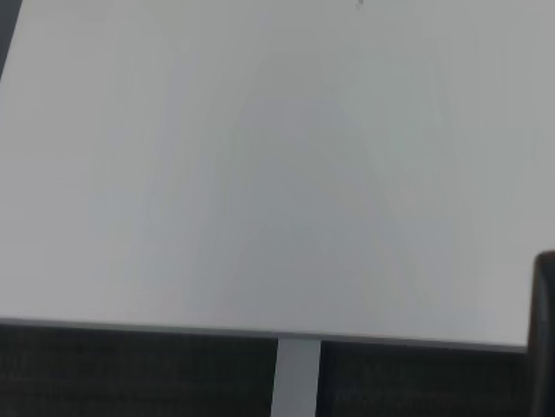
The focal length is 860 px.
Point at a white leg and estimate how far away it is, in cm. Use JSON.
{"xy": [294, 403], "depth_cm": 115.5}
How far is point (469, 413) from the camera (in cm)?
116.9
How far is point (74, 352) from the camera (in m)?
1.213
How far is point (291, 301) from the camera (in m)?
0.476
